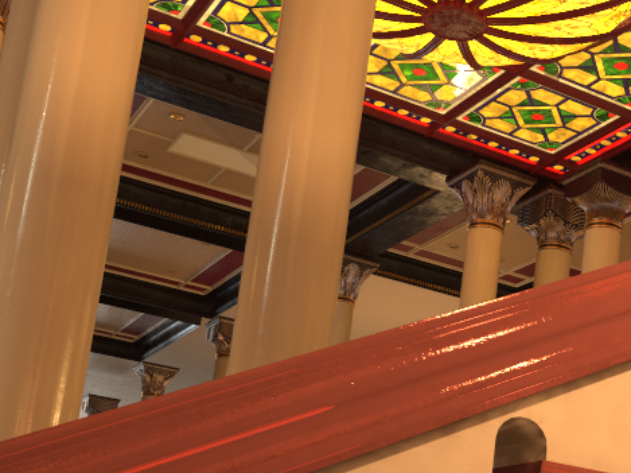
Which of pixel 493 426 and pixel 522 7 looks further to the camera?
pixel 522 7

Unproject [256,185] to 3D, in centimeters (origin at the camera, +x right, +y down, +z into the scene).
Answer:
(-21, -17, 443)

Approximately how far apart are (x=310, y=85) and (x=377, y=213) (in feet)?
30.0

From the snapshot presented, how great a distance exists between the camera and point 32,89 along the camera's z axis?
13.4ft

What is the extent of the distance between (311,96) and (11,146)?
3.39 feet

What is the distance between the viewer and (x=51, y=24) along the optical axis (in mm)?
4146

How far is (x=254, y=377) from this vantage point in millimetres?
821

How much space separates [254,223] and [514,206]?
832cm

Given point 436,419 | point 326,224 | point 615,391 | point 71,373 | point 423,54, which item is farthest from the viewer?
point 423,54

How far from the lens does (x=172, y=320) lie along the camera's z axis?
1966 centimetres

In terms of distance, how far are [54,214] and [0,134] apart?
3.45 feet

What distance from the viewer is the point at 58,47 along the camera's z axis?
410 centimetres

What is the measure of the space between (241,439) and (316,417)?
0.06 m

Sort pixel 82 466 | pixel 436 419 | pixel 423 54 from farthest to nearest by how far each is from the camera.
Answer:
1. pixel 423 54
2. pixel 436 419
3. pixel 82 466

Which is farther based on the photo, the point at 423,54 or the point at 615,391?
the point at 423,54

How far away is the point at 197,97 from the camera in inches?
437

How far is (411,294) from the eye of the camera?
56.2 ft

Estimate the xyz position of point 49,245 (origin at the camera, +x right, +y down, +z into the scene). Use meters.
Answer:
(-0.82, 0.04, 3.89)

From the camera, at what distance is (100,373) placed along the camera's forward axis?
2524 centimetres

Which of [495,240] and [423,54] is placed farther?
[495,240]

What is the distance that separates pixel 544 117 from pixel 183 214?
4965 millimetres

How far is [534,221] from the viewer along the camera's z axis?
11805 mm

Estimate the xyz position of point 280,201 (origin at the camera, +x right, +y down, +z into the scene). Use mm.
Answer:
(-120, -115, 4298)
